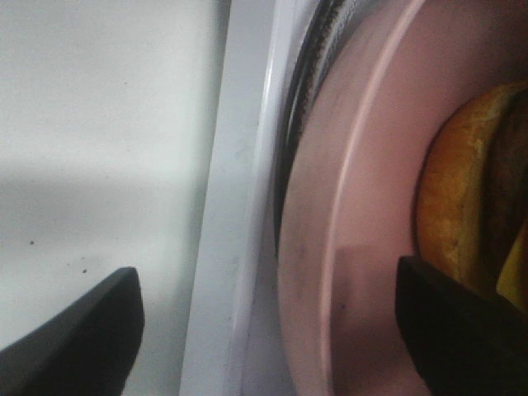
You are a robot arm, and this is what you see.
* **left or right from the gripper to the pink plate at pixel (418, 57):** Right
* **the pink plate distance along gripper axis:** 63 mm
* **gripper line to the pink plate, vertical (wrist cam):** Up: 60 mm
